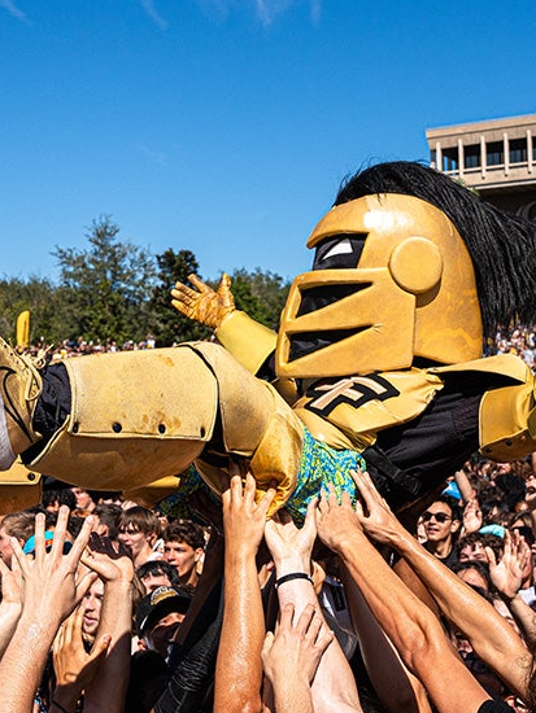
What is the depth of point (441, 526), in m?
6.66
